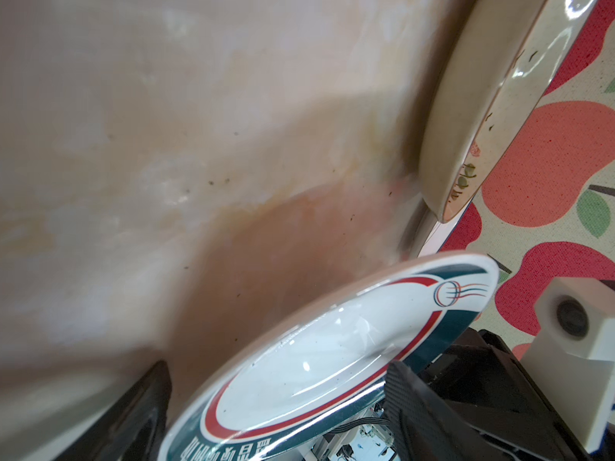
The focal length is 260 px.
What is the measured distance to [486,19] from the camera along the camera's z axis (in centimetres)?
11.0

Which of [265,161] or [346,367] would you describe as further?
[346,367]

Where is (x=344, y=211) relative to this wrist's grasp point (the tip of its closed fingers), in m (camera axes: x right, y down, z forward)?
(0.030, -0.059, 0.046)

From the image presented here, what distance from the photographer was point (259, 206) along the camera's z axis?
3.42 inches

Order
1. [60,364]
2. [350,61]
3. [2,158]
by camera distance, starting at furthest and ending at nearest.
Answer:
[350,61]
[60,364]
[2,158]

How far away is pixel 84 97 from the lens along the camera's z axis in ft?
0.13

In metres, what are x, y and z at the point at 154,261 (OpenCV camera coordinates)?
(-0.042, 0.008, 0.067)

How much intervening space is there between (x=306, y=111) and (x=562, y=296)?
0.18 m

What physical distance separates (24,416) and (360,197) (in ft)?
0.48

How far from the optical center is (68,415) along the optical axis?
0.230 feet

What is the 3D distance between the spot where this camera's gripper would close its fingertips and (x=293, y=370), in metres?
0.04

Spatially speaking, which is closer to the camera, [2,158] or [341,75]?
[2,158]

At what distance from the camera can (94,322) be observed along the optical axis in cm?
6.2

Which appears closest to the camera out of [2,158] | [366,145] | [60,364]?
[2,158]

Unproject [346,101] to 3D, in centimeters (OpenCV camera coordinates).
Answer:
(1.3, -4.3, 9.3)

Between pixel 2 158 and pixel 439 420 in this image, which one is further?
pixel 439 420

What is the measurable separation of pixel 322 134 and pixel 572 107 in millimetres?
507

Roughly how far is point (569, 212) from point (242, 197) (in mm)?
564

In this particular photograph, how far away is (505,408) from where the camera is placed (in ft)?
0.59

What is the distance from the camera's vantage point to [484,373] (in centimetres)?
19.9

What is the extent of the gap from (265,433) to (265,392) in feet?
0.17

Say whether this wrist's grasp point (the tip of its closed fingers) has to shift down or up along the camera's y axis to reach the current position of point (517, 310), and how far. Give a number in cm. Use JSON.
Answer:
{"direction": "down", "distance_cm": 9.3}

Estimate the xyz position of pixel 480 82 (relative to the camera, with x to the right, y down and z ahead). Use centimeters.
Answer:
(6.8, -5.5, 11.0)

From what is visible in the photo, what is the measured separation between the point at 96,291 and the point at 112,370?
3.2cm

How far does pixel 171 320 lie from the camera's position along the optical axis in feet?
0.27

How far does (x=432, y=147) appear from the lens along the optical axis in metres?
0.14

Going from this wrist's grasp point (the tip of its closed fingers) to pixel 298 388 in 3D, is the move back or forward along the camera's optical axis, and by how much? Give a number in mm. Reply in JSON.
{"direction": "forward", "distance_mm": 51}
